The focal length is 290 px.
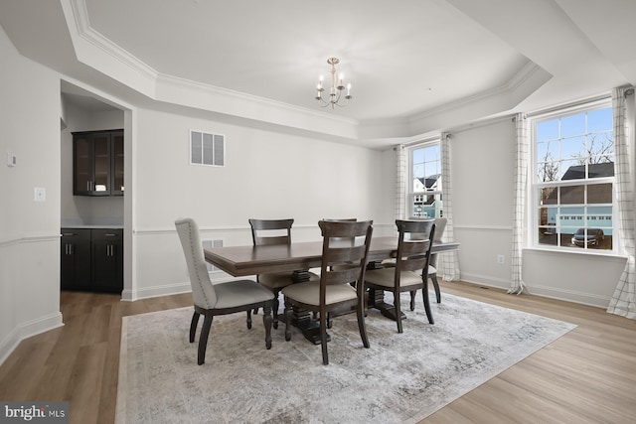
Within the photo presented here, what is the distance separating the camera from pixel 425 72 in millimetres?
3521

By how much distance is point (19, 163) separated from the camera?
99.1 inches

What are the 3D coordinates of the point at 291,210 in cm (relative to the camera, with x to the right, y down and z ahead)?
(-45, -3, 502)

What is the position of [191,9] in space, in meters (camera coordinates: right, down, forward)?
(-1.03, -1.64, 2.39)

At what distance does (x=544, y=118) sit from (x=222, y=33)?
13.5 feet

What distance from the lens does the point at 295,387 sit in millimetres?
1796

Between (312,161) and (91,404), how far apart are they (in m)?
4.30

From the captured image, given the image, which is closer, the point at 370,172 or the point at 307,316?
the point at 307,316

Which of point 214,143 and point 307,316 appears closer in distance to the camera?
point 307,316

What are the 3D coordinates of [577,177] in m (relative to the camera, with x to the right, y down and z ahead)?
(3.23, -0.43, 3.67)

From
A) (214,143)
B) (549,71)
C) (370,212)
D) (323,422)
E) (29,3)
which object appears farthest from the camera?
(370,212)

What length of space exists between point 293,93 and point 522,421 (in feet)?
13.2

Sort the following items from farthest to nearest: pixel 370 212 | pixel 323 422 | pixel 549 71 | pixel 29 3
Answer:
pixel 370 212 → pixel 549 71 → pixel 29 3 → pixel 323 422

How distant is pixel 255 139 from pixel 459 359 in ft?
12.9

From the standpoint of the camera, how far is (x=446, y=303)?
3.45 meters

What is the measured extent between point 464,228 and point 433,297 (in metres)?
1.57

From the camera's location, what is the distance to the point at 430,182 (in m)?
5.46

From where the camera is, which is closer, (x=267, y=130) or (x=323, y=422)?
(x=323, y=422)

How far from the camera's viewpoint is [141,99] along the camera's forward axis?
3506mm

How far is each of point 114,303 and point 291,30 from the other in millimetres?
3640

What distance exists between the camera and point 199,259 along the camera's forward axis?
2.06 m

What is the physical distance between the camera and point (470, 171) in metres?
4.65

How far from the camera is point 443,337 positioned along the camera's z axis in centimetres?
252
